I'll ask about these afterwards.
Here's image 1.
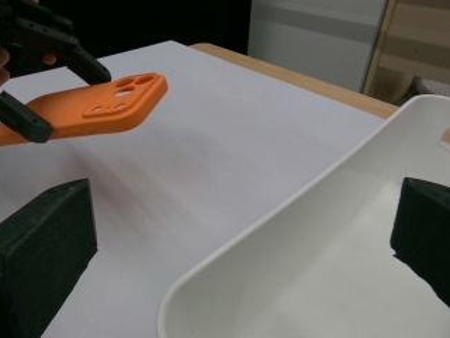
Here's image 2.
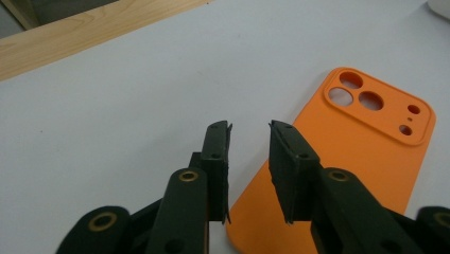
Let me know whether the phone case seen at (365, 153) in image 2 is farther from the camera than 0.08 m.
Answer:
yep
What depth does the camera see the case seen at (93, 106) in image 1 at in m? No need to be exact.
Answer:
0.23 m
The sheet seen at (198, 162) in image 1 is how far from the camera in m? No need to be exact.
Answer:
0.34 m
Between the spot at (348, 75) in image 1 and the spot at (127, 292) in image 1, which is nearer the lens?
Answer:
the spot at (127, 292) in image 1
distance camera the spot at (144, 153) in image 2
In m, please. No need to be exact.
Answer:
0.15 m
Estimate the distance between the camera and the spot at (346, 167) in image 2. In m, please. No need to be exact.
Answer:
0.13 m
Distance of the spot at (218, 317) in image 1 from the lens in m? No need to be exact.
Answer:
0.16 m
